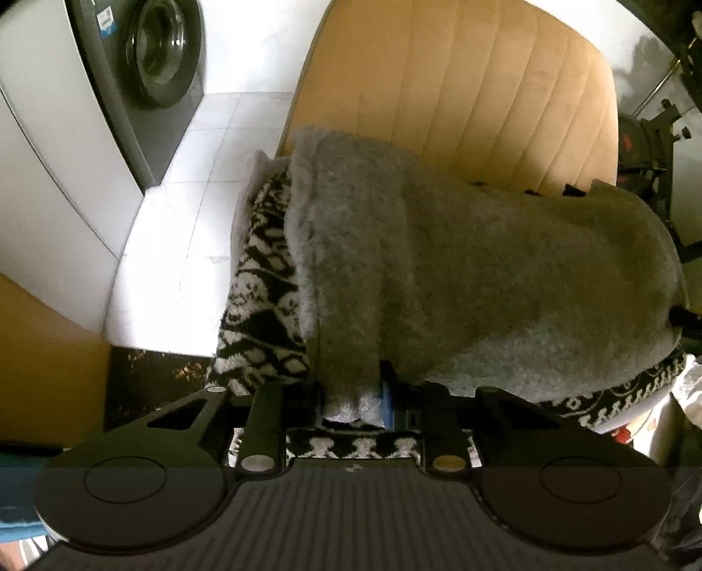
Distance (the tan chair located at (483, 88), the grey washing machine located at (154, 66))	99.7 cm.
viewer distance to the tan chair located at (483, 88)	29.3 cm.
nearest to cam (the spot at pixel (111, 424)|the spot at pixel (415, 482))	The spot at pixel (415, 482).
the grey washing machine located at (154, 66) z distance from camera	70.5 cm.
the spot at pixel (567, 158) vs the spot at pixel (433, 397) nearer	The spot at pixel (433, 397).
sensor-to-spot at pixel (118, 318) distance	75.9 cm.
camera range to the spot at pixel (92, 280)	68.3 cm.
